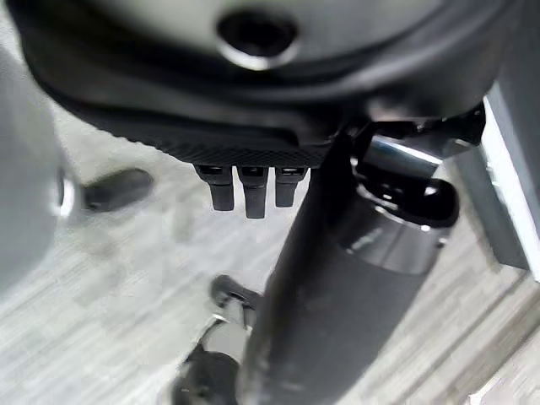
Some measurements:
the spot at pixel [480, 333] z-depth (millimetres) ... 899
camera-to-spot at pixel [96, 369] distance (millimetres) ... 557
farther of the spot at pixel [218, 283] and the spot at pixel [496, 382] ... spot at pixel [496, 382]
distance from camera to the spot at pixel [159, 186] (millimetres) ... 563
